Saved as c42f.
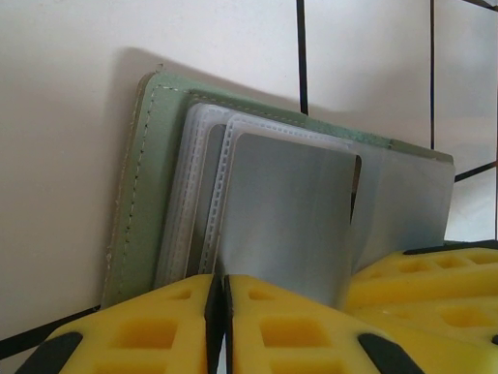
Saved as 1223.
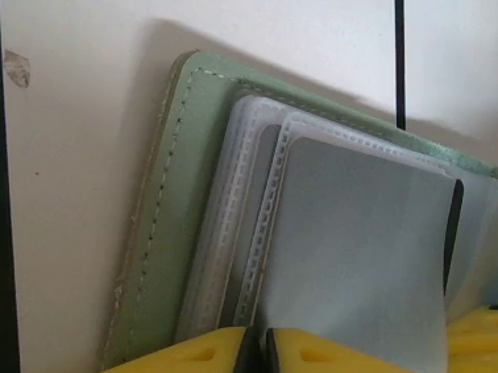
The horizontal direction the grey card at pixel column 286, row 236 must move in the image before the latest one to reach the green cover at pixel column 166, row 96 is left.
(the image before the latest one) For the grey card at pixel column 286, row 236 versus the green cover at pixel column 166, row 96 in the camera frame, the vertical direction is down.
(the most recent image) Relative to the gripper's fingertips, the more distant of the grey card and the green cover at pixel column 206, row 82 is the green cover.
